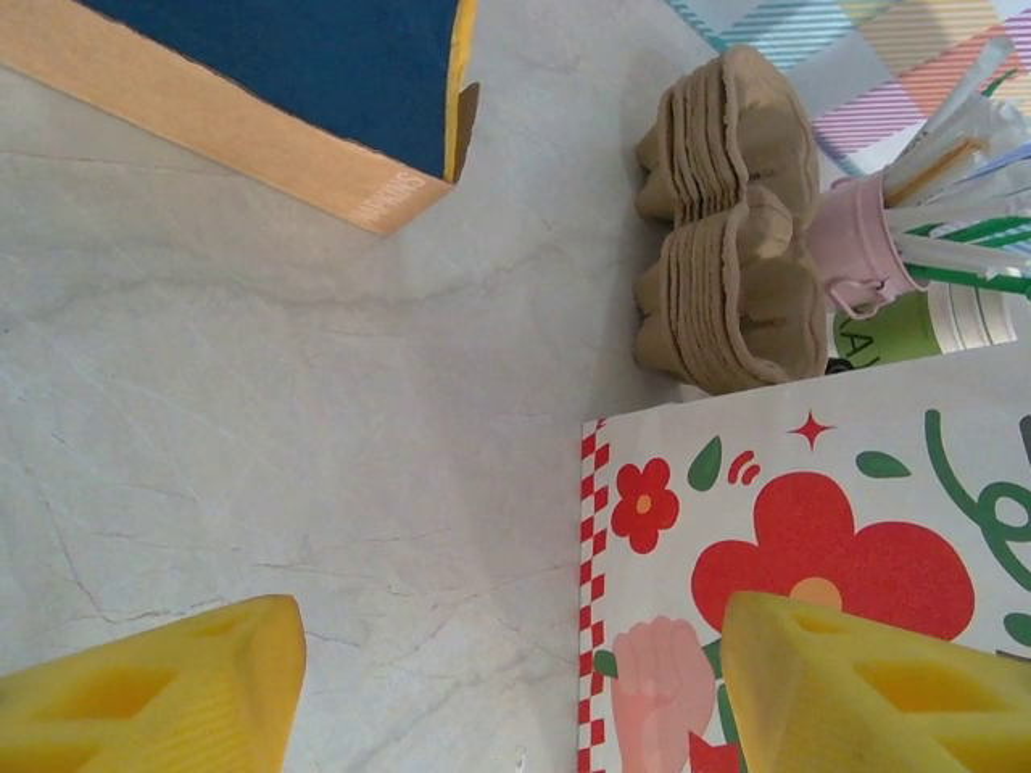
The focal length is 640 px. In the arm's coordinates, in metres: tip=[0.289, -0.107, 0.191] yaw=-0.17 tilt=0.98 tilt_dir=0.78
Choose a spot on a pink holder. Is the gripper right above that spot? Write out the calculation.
Pink holder: pixel (861, 269)
Going straight down, the gripper lands at: (182, 598)
Gap right in the image: about 0.384 m
Gap up in the image: about 0.210 m
Image right, in the arm's axes = (cos(yaw), sin(yaw)) = (cos(-0.17), sin(-0.17)) = (0.986, -0.169)
Image up, in the arm's axes = (-sin(yaw), cos(yaw)) = (0.169, 0.986)
Move = gap right * image right + gap up * image up = 0.384 * (0.986, -0.169) + 0.210 * (0.169, 0.986) = (0.414, 0.142) m
New position = tip + move = (0.289, -0.107) + (0.414, 0.142) = (0.703, 0.035) m
Length of the move = sqrt(0.414^2 + 0.142^2) = 0.438 m
Lined up (within 0.02 m)? 0.438 >= 0.02, so no
